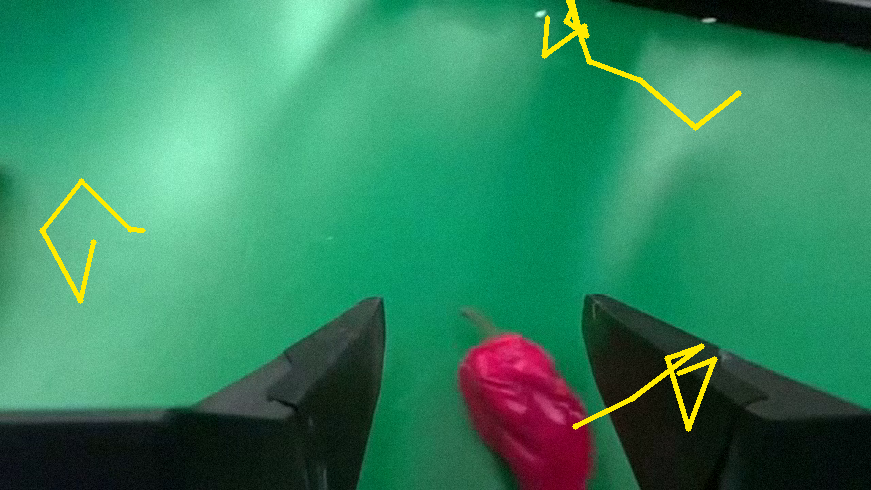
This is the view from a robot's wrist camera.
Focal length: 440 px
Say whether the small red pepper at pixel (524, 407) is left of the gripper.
No.
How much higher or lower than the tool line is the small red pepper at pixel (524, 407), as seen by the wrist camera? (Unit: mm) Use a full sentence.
In the end effector's frame, the small red pepper at pixel (524, 407)'s up/down displacement from the approach line is 20mm down.
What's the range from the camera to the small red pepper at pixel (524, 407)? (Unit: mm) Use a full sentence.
The small red pepper at pixel (524, 407) appears at a camera distance of 108mm.
